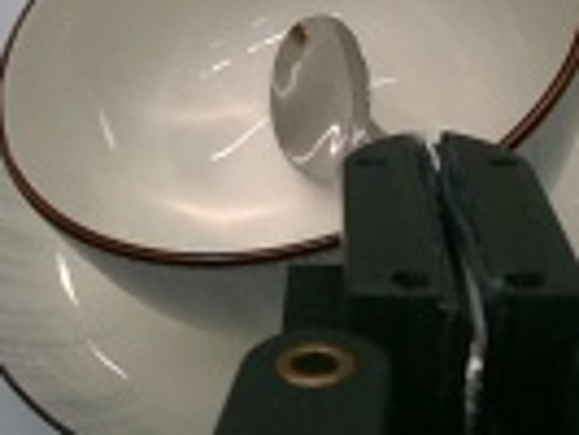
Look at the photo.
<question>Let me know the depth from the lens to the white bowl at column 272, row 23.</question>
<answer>Estimated at 222 millimetres.</answer>
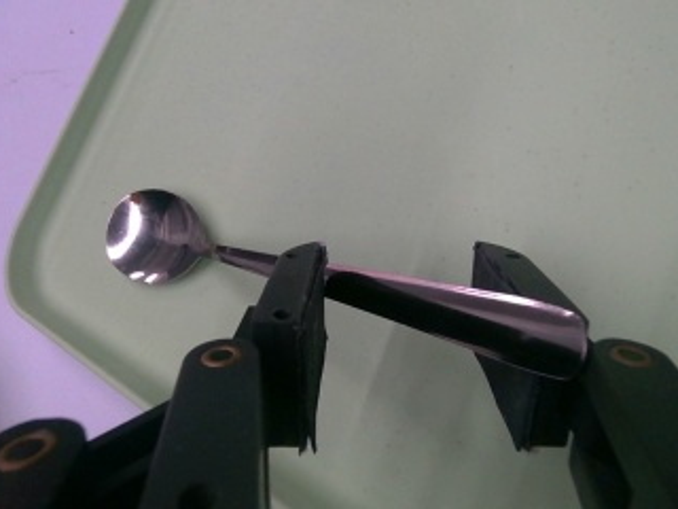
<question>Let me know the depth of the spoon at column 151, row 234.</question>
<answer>Estimated at 177 millimetres.</answer>
